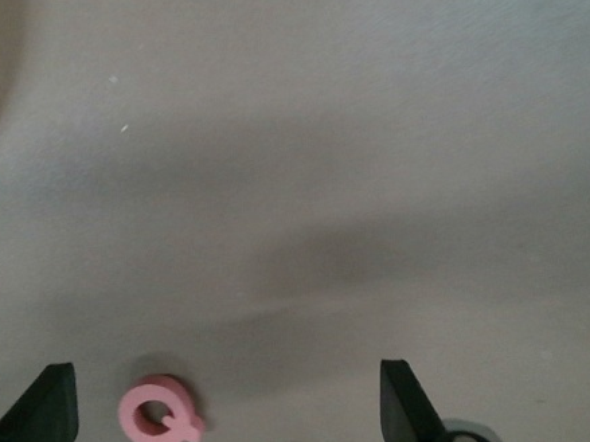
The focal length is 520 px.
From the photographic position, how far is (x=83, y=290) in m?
0.228

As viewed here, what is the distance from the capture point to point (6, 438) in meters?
0.113

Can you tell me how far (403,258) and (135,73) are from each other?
13.4 cm

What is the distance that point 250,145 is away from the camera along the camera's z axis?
20.9 cm

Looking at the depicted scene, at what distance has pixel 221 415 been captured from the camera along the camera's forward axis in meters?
0.241

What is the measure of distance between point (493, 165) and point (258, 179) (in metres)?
0.093

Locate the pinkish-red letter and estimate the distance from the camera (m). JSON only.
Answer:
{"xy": [159, 414], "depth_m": 0.243}

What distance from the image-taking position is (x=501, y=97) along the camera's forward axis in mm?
201

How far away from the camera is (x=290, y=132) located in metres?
0.208

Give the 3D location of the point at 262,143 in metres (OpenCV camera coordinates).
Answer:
(-0.013, -0.032, 0.209)

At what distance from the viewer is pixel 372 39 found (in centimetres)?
19.8

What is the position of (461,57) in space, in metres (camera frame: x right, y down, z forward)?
(0.063, -0.063, 0.198)

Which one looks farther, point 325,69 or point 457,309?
point 457,309

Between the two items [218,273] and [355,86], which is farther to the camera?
[218,273]

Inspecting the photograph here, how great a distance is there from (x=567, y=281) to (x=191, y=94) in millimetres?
170

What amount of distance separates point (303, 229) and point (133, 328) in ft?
0.291

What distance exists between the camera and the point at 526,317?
0.732 feet

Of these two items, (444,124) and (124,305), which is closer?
(444,124)
